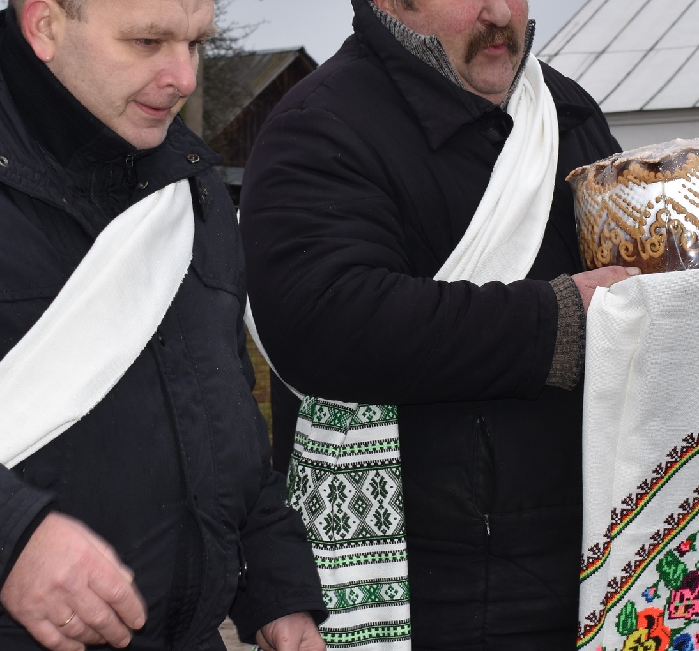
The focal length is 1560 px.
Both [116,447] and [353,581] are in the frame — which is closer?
[116,447]

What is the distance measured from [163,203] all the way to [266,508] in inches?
20.6

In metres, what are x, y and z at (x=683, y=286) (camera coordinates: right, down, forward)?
(0.55, -0.06, 2.58)

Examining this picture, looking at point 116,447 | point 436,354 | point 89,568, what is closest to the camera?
point 89,568

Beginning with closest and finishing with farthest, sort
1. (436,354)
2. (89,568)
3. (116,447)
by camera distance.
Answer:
(89,568) < (116,447) < (436,354)

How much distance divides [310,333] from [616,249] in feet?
1.80

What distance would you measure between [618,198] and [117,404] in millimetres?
1036

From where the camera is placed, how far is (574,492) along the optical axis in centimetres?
269

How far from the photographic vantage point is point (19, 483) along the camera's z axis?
1.72 meters

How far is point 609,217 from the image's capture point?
8.78 ft

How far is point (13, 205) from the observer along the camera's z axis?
201cm

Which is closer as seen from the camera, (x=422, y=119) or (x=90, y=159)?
(x=90, y=159)

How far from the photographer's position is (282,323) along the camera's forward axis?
2581 millimetres

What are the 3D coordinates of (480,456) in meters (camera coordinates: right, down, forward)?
(0.22, 0.22, 2.64)

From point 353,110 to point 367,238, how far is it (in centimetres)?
28

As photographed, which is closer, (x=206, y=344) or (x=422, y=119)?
(x=206, y=344)

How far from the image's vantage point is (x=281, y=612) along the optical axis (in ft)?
7.81

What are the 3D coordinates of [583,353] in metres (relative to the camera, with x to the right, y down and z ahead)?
(0.38, 0.05, 2.57)

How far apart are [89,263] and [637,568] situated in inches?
44.0

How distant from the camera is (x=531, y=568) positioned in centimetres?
265

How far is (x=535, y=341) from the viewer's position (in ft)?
8.31

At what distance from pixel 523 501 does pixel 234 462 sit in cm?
68

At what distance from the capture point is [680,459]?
2.64 metres
